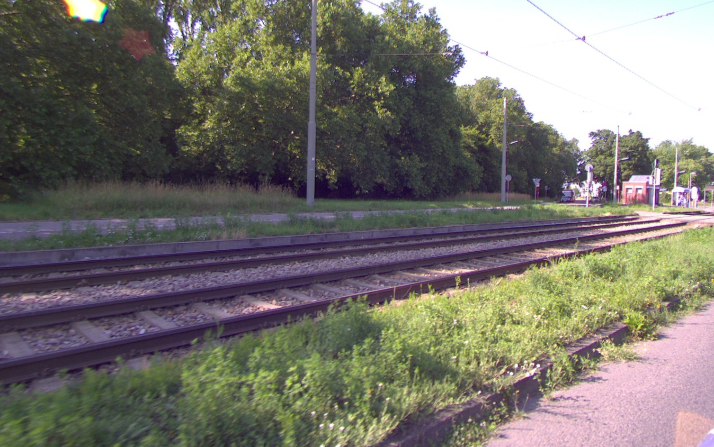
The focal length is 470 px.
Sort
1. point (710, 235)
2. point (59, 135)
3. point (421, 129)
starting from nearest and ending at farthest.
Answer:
1. point (710, 235)
2. point (59, 135)
3. point (421, 129)

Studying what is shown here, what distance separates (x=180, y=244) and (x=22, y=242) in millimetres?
2699

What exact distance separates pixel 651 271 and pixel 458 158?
48.5 metres

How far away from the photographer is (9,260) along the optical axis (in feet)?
24.8

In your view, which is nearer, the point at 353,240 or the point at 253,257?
the point at 253,257

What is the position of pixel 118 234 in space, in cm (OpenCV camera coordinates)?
(-483, 21, 944)

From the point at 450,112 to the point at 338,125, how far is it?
16.6m

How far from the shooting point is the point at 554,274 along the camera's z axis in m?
7.23

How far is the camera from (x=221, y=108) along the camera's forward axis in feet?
118

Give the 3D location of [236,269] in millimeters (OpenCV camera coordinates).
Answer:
(-2040, 738, 7945)

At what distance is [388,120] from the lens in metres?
39.9

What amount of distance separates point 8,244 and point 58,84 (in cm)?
1620

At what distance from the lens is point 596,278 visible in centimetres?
692

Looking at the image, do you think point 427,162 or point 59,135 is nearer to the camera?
point 59,135

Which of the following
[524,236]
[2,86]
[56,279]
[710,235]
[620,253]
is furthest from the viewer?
[2,86]

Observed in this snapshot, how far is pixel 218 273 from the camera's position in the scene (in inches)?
298

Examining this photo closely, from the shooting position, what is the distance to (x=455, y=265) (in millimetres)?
9509

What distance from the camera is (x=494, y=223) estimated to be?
1890 cm

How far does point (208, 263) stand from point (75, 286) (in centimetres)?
193

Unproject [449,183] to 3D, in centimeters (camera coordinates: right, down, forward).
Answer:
(1096, -459, 5592)

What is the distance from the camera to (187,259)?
888 centimetres

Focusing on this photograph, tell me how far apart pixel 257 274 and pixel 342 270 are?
1364mm

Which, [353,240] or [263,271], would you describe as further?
[353,240]
